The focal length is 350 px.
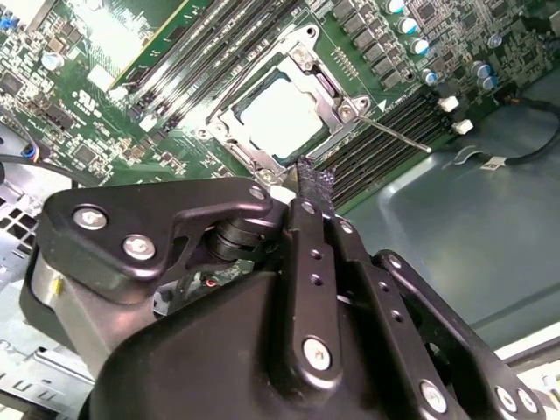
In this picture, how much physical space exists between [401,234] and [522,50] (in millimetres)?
136

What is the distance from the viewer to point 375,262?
4.60 inches

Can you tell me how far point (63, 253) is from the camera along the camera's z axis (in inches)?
2.63

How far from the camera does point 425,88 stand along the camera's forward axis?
8.72 inches

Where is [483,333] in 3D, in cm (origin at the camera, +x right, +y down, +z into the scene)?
(8.6, 5.3, 14.4)

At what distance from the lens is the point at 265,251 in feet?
0.374

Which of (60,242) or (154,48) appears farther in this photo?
(154,48)

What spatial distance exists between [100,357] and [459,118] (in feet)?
0.749

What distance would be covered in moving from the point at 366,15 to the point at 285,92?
6.3 cm

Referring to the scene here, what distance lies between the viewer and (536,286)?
14.8 centimetres

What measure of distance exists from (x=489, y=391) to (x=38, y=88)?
272mm

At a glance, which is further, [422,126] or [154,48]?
[422,126]

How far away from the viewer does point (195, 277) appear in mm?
328

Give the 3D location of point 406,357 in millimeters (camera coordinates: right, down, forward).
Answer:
(26, 30, 70)

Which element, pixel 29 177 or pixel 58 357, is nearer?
pixel 58 357

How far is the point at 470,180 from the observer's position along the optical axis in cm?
21.4

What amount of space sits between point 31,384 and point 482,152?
350 mm

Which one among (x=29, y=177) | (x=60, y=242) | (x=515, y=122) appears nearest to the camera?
(x=60, y=242)

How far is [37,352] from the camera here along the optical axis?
0.233 meters

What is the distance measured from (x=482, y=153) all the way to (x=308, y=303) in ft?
0.646

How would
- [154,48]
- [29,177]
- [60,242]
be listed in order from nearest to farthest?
[60,242]
[154,48]
[29,177]

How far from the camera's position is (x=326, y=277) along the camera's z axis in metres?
0.085

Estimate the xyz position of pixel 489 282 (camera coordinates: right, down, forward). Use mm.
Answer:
(100, 35, 163)
